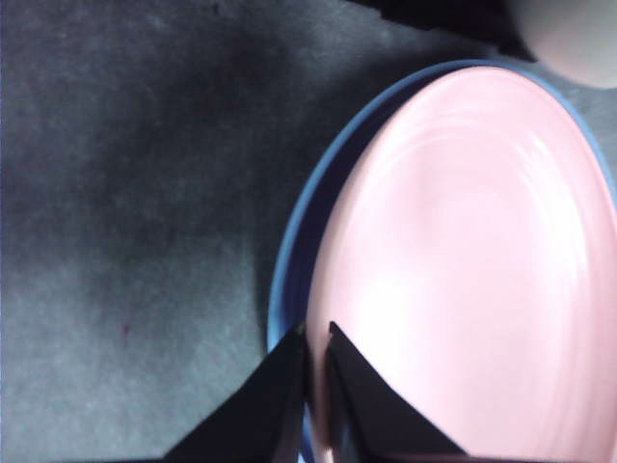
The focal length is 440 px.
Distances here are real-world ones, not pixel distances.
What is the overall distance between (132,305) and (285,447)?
79 mm

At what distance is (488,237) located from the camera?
0.207m

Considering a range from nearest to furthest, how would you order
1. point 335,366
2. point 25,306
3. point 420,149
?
point 335,366 < point 25,306 < point 420,149

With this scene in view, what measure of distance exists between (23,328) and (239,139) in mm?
89

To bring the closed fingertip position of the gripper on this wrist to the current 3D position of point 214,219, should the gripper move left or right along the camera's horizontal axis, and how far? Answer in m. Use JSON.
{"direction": "left", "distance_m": 0.037}

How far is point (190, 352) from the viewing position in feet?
0.502

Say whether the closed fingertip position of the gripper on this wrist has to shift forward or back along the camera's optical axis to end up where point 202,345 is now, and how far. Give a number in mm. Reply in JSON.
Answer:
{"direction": "forward", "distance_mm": 32}

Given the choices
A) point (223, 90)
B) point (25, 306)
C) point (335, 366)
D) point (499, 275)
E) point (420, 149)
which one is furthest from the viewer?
point (499, 275)

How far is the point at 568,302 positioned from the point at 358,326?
0.136 metres

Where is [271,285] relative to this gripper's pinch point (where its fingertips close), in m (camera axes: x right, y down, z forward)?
(-0.018, -0.010, 0.043)

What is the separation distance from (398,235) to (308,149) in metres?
0.051

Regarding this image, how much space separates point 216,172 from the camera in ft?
0.503

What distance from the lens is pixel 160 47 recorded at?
142 millimetres

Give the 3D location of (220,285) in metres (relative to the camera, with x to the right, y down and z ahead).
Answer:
(-0.034, 0.019, 0.156)

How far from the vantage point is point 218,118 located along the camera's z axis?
152 millimetres

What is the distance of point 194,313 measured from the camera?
0.153 meters

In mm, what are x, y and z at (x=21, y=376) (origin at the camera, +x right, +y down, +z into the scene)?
(-87, 43, 130)

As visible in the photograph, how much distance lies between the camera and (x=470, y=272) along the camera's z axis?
201 millimetres

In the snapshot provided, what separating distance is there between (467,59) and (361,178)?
0.345 ft

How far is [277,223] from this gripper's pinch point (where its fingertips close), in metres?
0.056

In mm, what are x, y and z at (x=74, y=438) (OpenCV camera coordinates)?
(-76, 65, 138)

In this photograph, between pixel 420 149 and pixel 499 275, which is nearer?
pixel 420 149

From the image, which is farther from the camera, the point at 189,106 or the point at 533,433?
the point at 533,433

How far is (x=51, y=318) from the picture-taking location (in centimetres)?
13.2

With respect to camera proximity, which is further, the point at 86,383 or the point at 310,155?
the point at 310,155

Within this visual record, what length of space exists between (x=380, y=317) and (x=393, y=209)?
4.3 centimetres

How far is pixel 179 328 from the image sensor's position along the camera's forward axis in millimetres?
151
